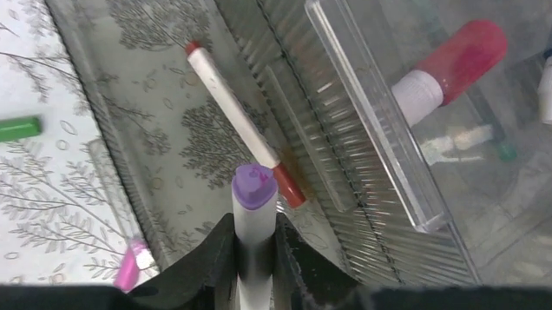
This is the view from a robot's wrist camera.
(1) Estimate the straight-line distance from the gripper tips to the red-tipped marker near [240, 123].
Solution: 3.9 inches.
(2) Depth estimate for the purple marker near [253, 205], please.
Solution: 4.1 inches.
